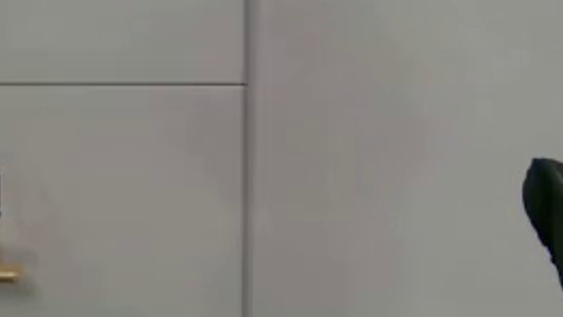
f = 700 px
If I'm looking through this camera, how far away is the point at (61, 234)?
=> About 433 mm.
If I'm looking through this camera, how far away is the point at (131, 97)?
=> About 366 mm.
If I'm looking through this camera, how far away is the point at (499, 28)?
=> About 357 mm.
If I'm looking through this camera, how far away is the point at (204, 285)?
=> About 481 mm.
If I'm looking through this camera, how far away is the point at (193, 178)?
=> About 411 mm.
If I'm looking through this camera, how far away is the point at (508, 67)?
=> About 373 mm.
